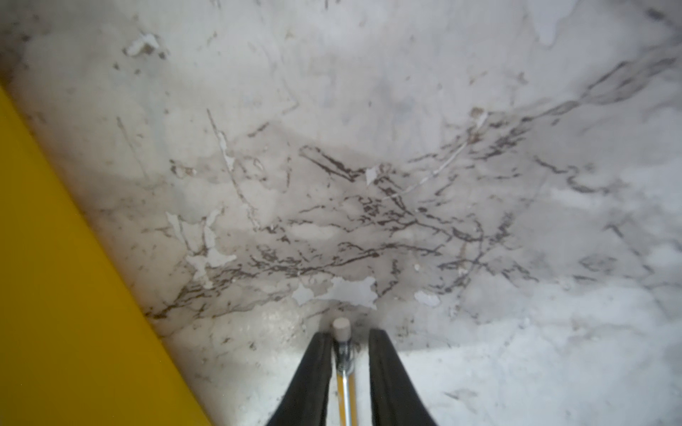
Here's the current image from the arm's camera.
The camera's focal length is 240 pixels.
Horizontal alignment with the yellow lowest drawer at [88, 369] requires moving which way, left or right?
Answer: That's left.
